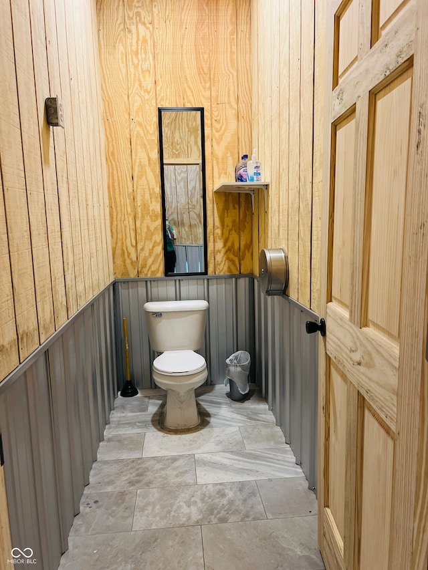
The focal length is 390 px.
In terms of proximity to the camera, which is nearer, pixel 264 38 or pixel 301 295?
pixel 301 295

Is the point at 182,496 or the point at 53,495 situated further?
the point at 182,496

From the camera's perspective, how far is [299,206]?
1.96m

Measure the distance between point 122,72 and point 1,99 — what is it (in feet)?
6.52

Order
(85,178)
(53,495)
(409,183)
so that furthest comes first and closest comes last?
(85,178) > (53,495) > (409,183)

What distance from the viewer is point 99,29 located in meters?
2.79

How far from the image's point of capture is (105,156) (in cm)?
291

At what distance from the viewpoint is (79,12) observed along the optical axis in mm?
2221

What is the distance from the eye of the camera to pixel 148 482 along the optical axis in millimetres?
2043

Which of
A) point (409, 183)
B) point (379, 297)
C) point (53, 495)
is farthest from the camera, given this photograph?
point (53, 495)

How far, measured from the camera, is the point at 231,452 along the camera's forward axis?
7.50 ft

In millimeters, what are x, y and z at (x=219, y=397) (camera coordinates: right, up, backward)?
(44, -876, -3021)

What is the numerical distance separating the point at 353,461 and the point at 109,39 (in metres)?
3.07

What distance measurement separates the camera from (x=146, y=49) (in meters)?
2.85

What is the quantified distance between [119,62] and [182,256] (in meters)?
1.50

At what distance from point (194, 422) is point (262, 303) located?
977 mm

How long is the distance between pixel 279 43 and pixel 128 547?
2625 mm

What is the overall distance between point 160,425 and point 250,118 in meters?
2.36

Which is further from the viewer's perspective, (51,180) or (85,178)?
(85,178)

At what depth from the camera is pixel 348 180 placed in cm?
114

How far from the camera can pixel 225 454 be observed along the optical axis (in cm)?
228

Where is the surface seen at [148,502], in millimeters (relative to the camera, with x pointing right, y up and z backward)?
(-323, -1065, -1899)

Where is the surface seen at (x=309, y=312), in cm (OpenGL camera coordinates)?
(45, -13, -182)
